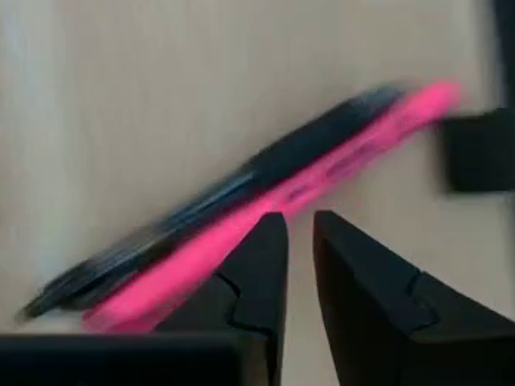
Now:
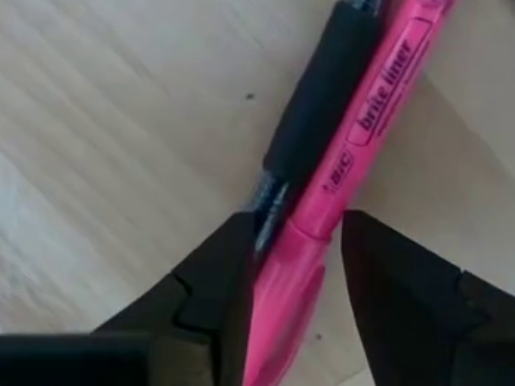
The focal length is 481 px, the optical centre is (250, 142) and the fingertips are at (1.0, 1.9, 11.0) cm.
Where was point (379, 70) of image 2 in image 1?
[349, 147]
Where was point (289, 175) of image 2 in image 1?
[260, 179]
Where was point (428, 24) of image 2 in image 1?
[389, 138]
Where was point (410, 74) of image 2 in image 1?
[365, 161]
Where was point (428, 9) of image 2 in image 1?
[392, 131]
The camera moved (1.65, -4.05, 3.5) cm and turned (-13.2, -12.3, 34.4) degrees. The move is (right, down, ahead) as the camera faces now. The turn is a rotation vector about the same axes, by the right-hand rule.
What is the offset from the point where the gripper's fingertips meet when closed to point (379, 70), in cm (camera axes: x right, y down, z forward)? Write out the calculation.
In image 1: (349, 147)
Lens distortion: small
Corrected for the turn = (349, 147) rotated by (13.2, 12.3, -34.4) degrees = (412, -59)
Shift in y = -59 − 70 = -129 px
Pixels from centre = -59 − 142 = -201 px
Depth = (focal length × move down − pixels from centre × move ahead) ÷ shift = (481 × (-4.05) − (-201) × 3.5) ÷ (-129) = (-1948.05 − (-703.5)) ÷ (-129) = -1244.55 ÷ (-129) = 9.6 cm
Right of the camera = (x − centre x) × depth ÷ focal length = (379 − 250) × 9.6 ÷ 481 = 2.6 cm
Down from the camera = (y − centre y) × depth ÷ focal length = (70 − 142) × 9.6 ÷ 481 = -1.4 cm
Offset = (right, down, depth) − fingertips = (2.6, -1.4, 9.6) − (1.0, 1.9, 11.0) = (1.6, -3.3, -1.4) cm
Between the fingers? no
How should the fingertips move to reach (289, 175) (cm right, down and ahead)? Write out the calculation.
In image 1: (260, 179)
Lens distortion: small
Corrected for the turn = (260, 179) rotated by (13.2, 12.3, -34.4) degrees = (347, 29)
Shift in y = 29 − 175 = -146 px
Pixels from centre = 29 − 142 = -113 px
Depth = (focal length × move down − pixels from centre × move ahead) ÷ shift = (481 × (-4.05) − (-113) × 3.5) ÷ (-146) = (-1948.05 − (-395.5)) ÷ (-146) = -1552.55 ÷ (-146) = 10.6 cm
Right of the camera = (x − centre x) × depth ÷ focal length = (289 − 250) × 10.6 ÷ 481 = 0.9 cm
Down from the camera = (y − centre y) × depth ÷ focal length = (175 − 142) × 10.6 ÷ 481 = 0.7 cm
Offset = (right, down, depth) − fingertips = (0.9, 0.7, 10.6) − (1.0, 1.9, 11.0) = (-0.1, -1.2, -0.4) cm
Between the fingers? maybe
